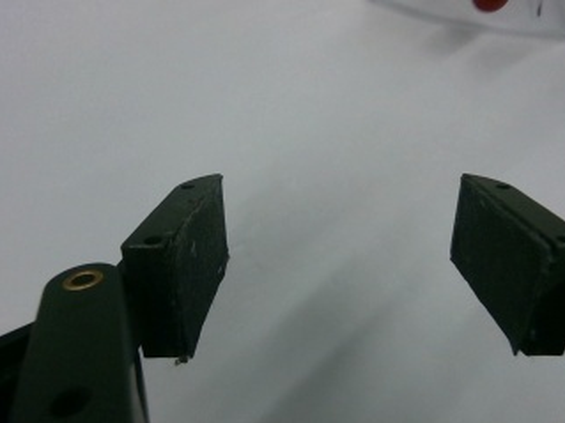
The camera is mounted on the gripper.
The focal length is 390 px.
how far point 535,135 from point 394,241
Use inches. 3.6 inches
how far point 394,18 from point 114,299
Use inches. 8.2 inches
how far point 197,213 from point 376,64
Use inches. 5.8 inches
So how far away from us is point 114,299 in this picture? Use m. 0.067 metres
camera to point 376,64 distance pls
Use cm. 19.3 centimetres
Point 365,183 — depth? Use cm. 16.0 centimetres
